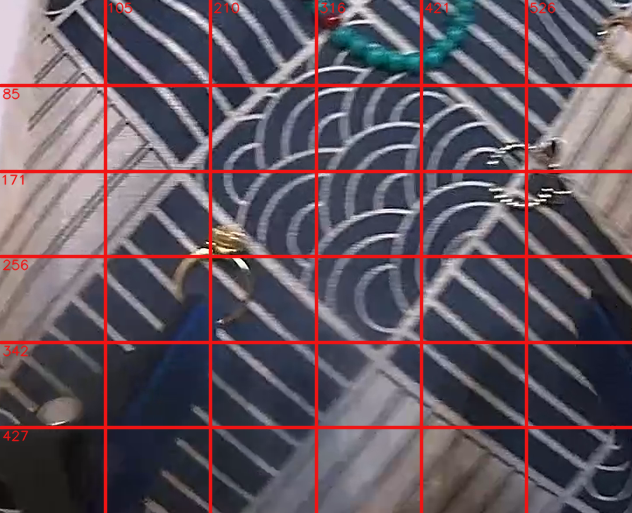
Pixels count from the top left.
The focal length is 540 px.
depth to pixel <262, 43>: 15 cm
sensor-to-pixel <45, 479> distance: 7 cm
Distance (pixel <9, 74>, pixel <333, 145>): 9 cm
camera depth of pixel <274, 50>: 15 cm
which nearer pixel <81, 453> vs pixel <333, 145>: pixel <81, 453>
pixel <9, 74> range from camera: 8 cm
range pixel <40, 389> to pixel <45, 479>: 8 cm
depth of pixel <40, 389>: 13 cm
